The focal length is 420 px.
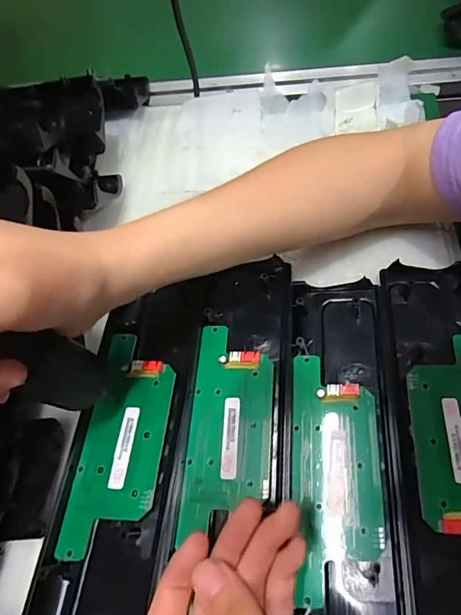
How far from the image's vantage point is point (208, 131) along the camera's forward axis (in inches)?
16.33

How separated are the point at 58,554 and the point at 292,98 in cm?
42.7

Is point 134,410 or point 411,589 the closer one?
point 411,589

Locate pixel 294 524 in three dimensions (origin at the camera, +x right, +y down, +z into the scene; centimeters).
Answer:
(3.3, 10.4, 21.9)

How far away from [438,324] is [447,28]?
354 millimetres

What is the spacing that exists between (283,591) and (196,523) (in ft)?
0.235

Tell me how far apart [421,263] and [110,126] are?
0.341m

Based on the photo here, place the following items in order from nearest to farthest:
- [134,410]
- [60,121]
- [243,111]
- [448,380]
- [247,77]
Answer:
[448,380], [134,410], [60,121], [243,111], [247,77]

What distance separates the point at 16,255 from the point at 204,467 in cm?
18.0

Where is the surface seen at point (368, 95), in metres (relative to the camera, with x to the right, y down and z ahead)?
(0.142, -0.219, 0.400)

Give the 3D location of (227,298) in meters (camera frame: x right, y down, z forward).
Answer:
(0.000, -0.009, 0.341)

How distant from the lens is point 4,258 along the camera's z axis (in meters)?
0.175

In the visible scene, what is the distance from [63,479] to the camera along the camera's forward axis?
12.12 inches

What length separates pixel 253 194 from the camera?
25.2cm

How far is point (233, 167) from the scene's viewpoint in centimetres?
40.0

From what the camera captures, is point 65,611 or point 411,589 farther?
point 65,611

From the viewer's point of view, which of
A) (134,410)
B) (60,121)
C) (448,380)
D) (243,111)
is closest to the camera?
(448,380)

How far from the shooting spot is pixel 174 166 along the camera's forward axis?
16.29 inches

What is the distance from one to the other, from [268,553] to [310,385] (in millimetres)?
103

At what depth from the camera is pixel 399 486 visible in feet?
0.869

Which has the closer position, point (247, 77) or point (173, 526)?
point (173, 526)

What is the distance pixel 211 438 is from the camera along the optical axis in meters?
0.298

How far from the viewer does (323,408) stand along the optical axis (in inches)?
11.25
